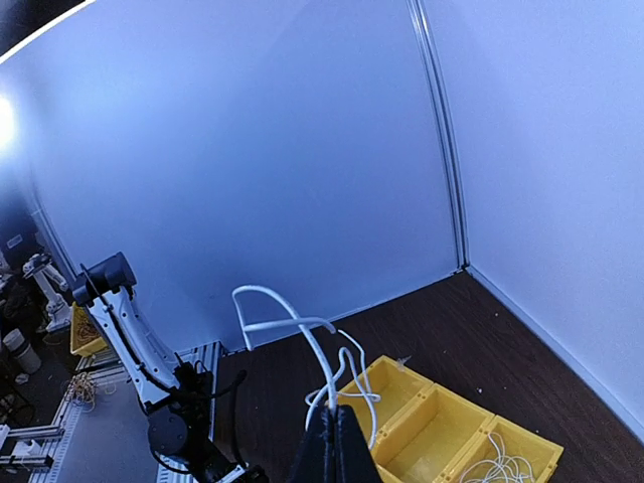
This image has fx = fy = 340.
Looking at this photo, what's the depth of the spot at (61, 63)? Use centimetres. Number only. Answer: 54
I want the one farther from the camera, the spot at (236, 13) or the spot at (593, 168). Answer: spot at (236, 13)
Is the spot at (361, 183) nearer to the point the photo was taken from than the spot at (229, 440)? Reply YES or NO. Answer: NO
